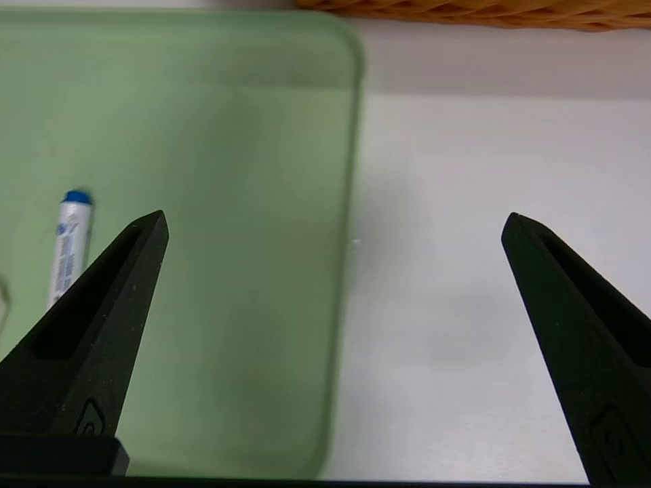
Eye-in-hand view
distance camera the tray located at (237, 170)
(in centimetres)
about 26.0 centimetres

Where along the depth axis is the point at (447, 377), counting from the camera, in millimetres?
about 238 millimetres

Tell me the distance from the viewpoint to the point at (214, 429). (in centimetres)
about 23.8 centimetres

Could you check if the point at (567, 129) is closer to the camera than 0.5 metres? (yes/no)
yes

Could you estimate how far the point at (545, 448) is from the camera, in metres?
about 0.230 metres

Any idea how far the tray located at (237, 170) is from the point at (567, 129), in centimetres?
about 19.0 centimetres

